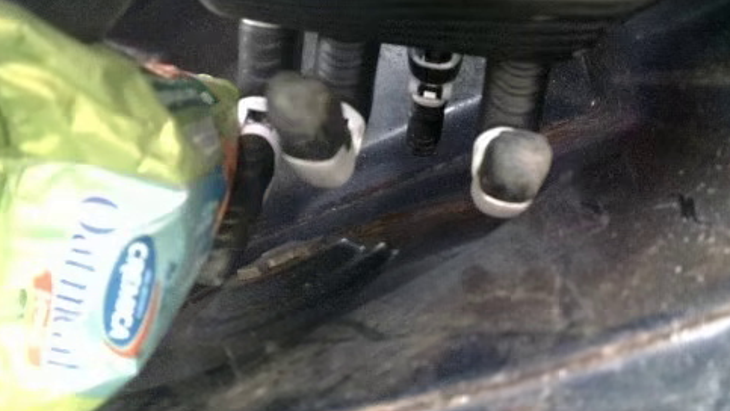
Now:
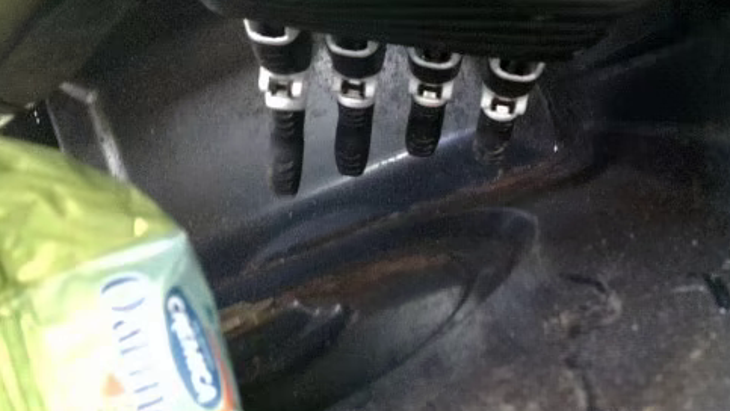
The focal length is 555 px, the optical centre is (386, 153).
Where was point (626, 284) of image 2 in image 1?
[618, 206]
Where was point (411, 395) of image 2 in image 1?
[431, 290]
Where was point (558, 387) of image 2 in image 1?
[542, 276]
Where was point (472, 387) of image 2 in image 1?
[478, 281]
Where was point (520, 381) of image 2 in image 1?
[515, 275]
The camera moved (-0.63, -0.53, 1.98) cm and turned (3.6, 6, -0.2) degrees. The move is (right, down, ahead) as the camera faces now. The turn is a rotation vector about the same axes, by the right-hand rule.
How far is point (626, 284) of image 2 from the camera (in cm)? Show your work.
Match in image 1: (618, 206)
Lens distortion: too large to triangulate
Depth by eye: about 8.9 cm
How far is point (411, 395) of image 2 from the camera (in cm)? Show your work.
Match in image 1: (431, 290)
Lens distortion: too large to triangulate
Depth by eye: about 8.1 cm
